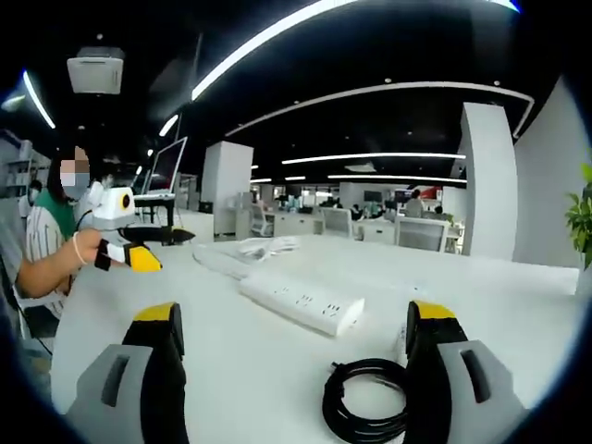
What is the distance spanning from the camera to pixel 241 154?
4714 millimetres

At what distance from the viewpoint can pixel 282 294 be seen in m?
0.30

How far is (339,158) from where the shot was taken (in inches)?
191.65

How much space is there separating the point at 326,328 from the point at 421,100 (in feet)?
10.94

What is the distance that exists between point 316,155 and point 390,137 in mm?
2033

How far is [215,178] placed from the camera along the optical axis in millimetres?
4459

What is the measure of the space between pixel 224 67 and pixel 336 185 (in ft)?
13.66

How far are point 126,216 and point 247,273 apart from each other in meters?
0.30

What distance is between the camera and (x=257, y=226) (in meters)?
3.65

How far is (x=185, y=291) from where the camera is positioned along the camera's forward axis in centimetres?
30.7

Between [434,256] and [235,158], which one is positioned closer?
[434,256]

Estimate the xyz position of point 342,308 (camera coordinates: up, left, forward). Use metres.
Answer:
(-0.120, -0.066, 0.246)

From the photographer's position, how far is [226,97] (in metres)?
2.85

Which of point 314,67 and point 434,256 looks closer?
point 434,256

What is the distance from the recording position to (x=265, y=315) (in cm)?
27.8

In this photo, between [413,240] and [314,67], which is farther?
[314,67]

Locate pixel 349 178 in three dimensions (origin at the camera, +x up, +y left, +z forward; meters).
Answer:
(1.182, -1.507, 5.187)
